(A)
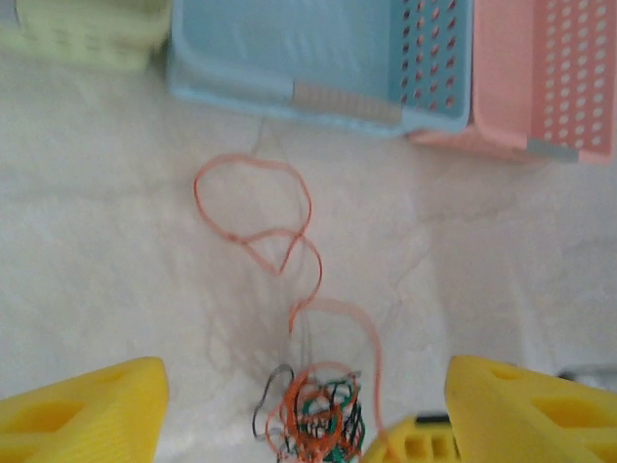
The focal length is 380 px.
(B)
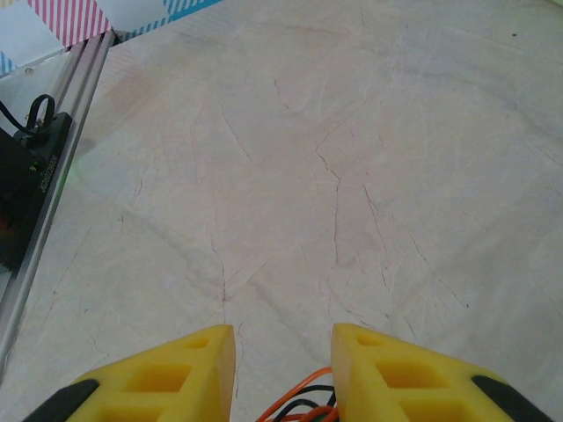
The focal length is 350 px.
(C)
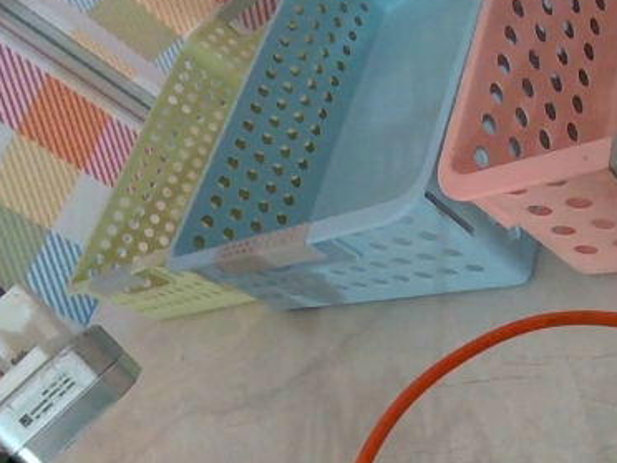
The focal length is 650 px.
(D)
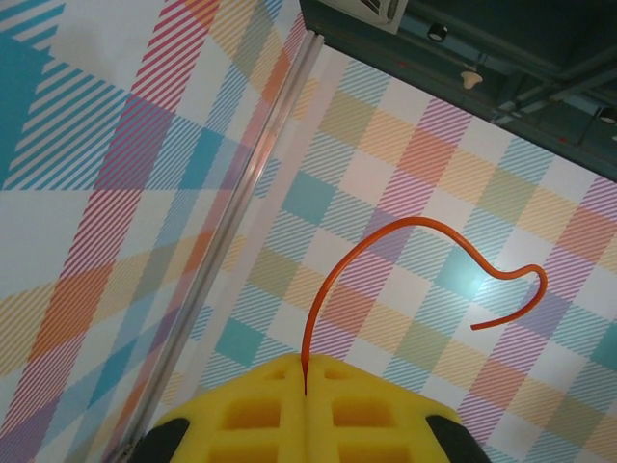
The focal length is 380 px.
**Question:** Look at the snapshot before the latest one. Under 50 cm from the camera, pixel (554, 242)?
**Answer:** yes

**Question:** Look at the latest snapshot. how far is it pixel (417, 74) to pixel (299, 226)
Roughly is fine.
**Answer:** 37 cm

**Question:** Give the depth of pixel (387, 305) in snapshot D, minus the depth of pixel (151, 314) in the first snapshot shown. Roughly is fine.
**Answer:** 53 cm

